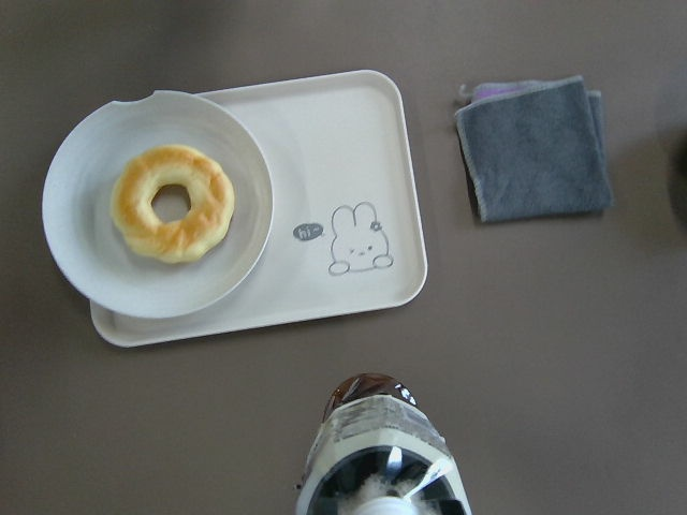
how far is pixel column 326, row 305 from pixel column 259, row 230 in real life
In cm, please. No need to be exact.
Answer: 9 cm
Estimate, in the real 3D scene, the distance from pixel column 461, row 81 to pixel column 500, row 16. In cm, please. No need to be exact.
Answer: 8 cm
At what distance from the camera does pixel column 228, row 333 appear? In cm, please. No need to be exact.
Answer: 46 cm
